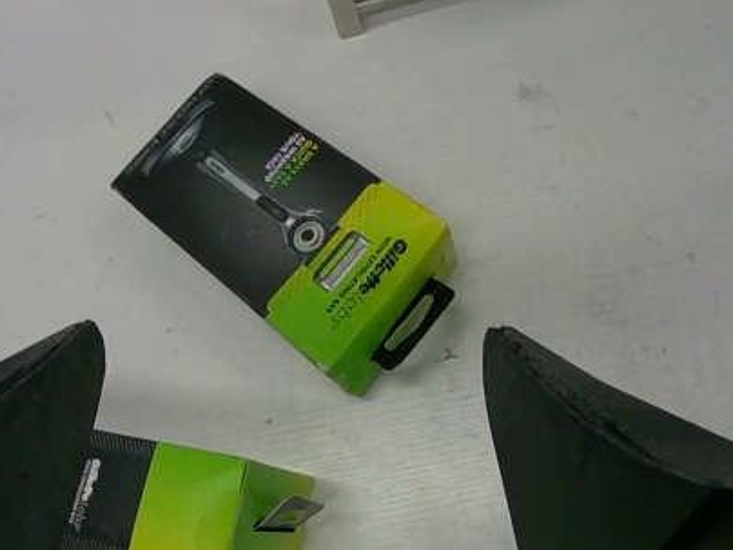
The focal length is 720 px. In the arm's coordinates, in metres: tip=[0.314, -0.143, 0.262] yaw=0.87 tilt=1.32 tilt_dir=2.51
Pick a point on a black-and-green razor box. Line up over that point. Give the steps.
Black-and-green razor box: at (204, 520)
Going straight down, the gripper lands at: (434, 480)
Error right in the picture ~ -0.084 m
Error up in the picture ~ -0.025 m
Picture right, in the arm's axes = (cos(yaw), sin(yaw)) = (cos(0.87), sin(0.87)) = (0.645, 0.764)
Picture up, in the arm's axes = (-sin(yaw), cos(yaw)) = (-0.764, 0.645)
Move = error right * picture right + error up * picture up = -0.084 * (0.645, 0.764) + (-0.025) * (-0.764, 0.645) = (-0.035, -0.080) m
Goal = tip + move = (0.314, -0.143) + (-0.035, -0.080) = (0.279, -0.223) m
Length of the move = sqrt((-0.035)**2 + (-0.080)**2) = 0.087 m
Already lined up (within 0.02 m)? 0.087 >= 0.02, so no
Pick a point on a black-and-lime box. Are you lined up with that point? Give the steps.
Black-and-lime box: at (345, 264)
Going straight down, the gripper lands at: (434, 480)
Error right in the picture ~ -0.033 m
Error up in the picture ~ 0.101 m
Picture right, in the arm's axes = (cos(yaw), sin(yaw)) = (cos(0.87), sin(0.87)) = (0.645, 0.764)
Picture up, in the arm's axes = (-sin(yaw), cos(yaw)) = (-0.764, 0.645)
Move = error right * picture right + error up * picture up = -0.033 * (0.645, 0.764) + 0.101 * (-0.764, 0.645) = (-0.098, 0.040) m
Goal = tip + move = (0.314, -0.143) + (-0.098, 0.040) = (0.216, -0.103) m
Length of the move = sqrt((-0.098)**2 + 0.040**2) = 0.106 m
Lined up (within 0.02 m)? 0.106 >= 0.02, so no
